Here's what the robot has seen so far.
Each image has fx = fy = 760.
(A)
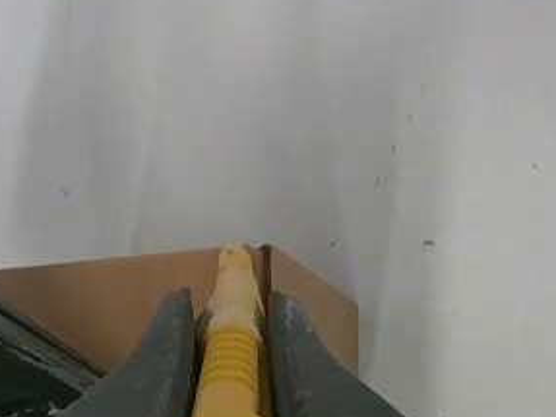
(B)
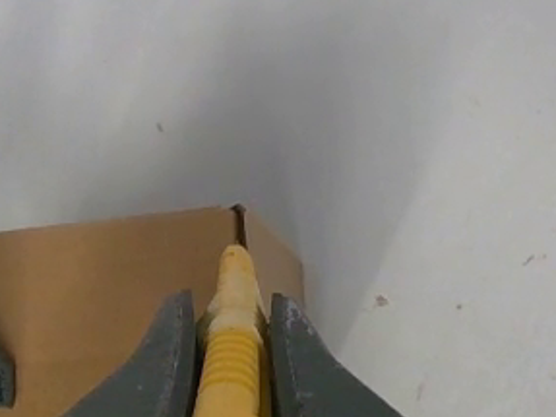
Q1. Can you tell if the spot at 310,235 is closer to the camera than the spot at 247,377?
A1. No

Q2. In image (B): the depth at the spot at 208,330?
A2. Roughly 12.3 cm from the viewpoint.

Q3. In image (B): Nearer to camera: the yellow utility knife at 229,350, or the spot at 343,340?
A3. Closer: the yellow utility knife at 229,350

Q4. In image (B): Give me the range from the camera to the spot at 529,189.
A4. Around 29.2 cm.

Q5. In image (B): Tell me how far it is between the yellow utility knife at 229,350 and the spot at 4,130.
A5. Estimated: 26.8 cm.

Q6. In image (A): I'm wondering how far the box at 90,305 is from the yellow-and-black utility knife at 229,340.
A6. Around 13.3 cm, point to point.

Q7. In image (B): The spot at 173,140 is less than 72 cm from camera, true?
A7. Yes

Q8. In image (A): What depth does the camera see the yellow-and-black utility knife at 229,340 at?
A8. Around 11.5 cm.

